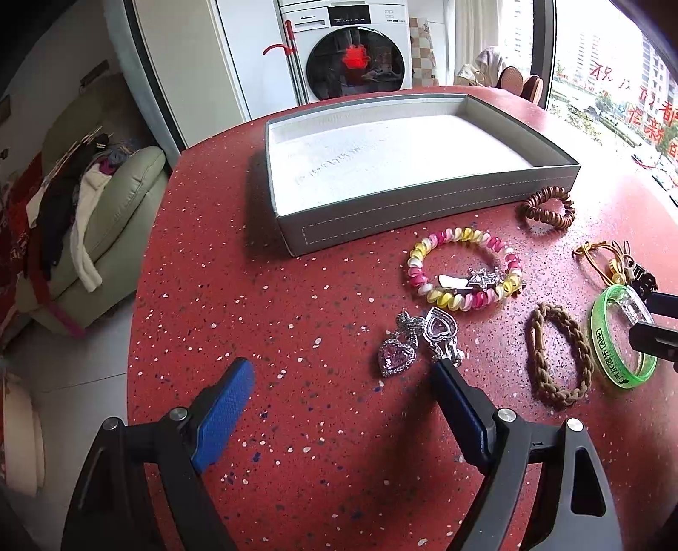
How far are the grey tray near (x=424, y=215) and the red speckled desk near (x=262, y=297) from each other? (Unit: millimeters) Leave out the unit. 121
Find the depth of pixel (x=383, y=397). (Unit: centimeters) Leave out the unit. 11.5
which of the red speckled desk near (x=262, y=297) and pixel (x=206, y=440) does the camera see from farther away red speckled desk near (x=262, y=297)
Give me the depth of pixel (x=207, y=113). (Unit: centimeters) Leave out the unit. 76.8
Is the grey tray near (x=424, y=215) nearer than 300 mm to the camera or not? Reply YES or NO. YES
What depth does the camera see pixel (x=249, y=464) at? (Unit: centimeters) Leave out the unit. 10.2
